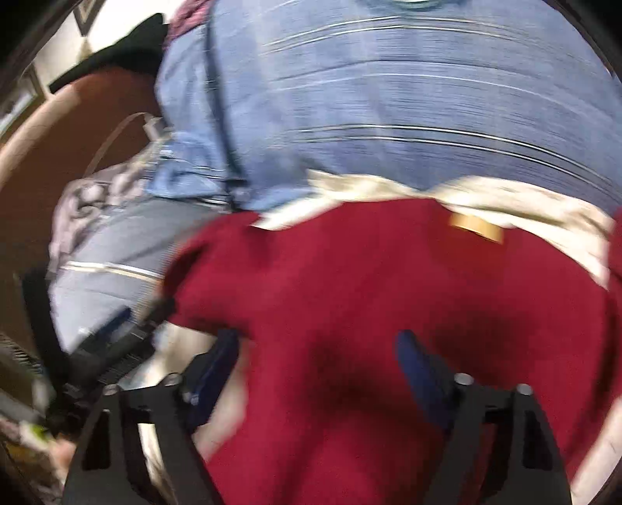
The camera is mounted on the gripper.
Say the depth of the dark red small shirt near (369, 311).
Somewhere near 19.1 cm.
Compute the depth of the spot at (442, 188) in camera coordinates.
Somewhere near 26.2 cm.
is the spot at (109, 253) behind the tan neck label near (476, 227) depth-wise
Yes
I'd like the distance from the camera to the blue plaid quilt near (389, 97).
About 22.5 cm.
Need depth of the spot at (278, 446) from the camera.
Maybe 13.7 cm.
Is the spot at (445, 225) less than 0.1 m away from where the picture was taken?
No
